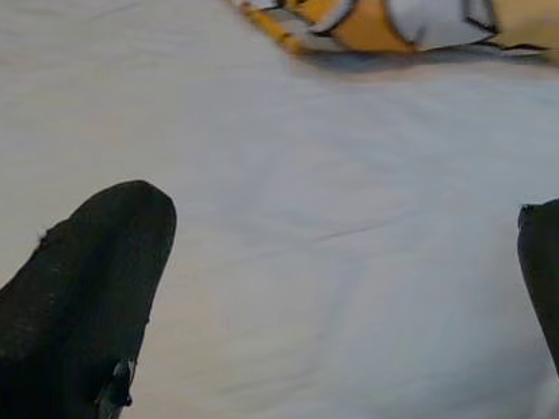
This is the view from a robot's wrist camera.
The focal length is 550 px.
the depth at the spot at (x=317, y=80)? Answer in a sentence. The camera is separated from the spot at (x=317, y=80) by 0.491 m.
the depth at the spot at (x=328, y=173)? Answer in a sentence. The camera is separated from the spot at (x=328, y=173) by 0.401 m.
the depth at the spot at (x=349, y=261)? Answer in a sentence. The camera is separated from the spot at (x=349, y=261) by 0.341 m.
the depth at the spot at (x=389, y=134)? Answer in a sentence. The camera is separated from the spot at (x=389, y=134) by 0.423 m.
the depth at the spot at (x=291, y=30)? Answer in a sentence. The camera is separated from the spot at (x=291, y=30) by 0.541 m.
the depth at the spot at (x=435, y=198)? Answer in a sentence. The camera is separated from the spot at (x=435, y=198) by 0.369 m.
